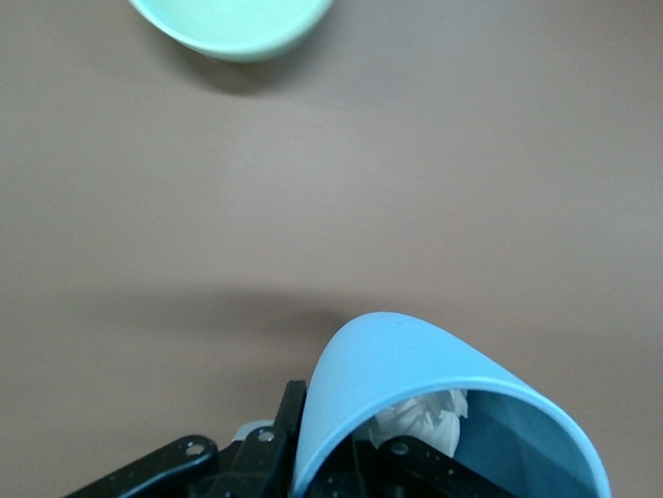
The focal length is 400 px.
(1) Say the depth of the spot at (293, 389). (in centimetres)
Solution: About 15.2 cm.
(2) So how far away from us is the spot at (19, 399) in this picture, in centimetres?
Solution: About 28.5 cm.
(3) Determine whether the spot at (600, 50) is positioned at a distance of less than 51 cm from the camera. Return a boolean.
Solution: True
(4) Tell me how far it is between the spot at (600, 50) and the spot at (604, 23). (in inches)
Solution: About 0.8 in.
